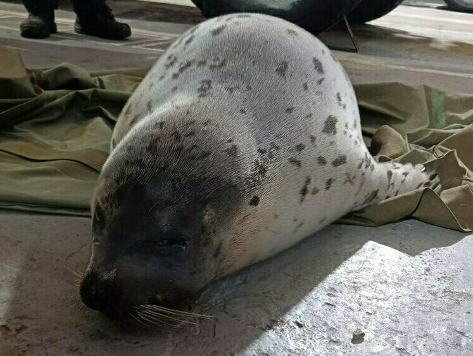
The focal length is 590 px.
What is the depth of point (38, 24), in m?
4.184
